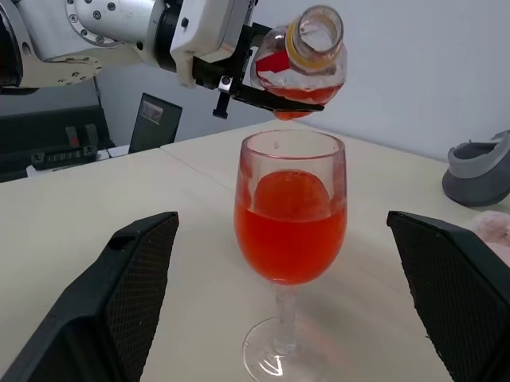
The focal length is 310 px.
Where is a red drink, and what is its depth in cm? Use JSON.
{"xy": [291, 232], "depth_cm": 17.3}
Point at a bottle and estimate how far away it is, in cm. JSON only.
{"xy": [300, 61], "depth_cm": 20.3}
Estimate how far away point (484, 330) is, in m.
0.06
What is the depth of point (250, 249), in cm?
18.9
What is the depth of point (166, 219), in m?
0.10
